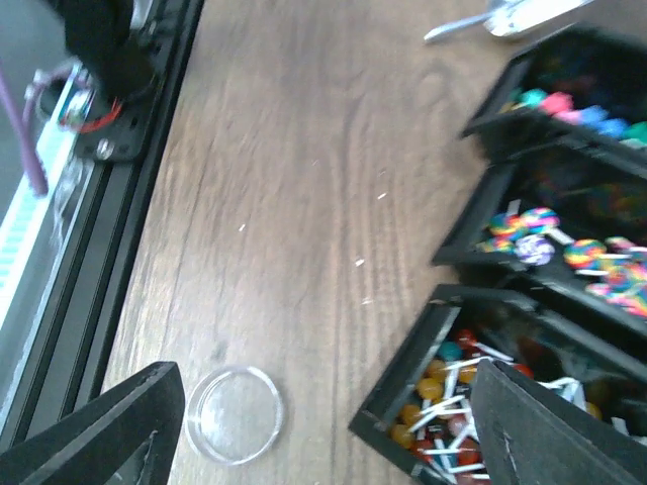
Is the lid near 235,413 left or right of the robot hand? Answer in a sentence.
In the photo, the lid near 235,413 is found to the left of the gripper.
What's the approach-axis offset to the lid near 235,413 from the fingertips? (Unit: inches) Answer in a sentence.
Projected onto the approach axis, the distance from the fingertips to the lid near 235,413 comes to 5.2 in.
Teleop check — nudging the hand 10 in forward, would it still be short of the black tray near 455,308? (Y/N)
N
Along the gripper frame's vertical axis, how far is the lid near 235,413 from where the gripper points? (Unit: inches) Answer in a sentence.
For the arm to point straight at the lid near 235,413, its up/down shift in the gripper's own frame is 6.4 in down.
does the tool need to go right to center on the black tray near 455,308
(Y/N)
Y
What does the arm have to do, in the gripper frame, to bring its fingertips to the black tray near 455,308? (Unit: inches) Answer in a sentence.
Measured from the fingertips in the tool frame, the black tray near 455,308 lies 3.4 in right, 3.2 in down and 5.9 in forward.
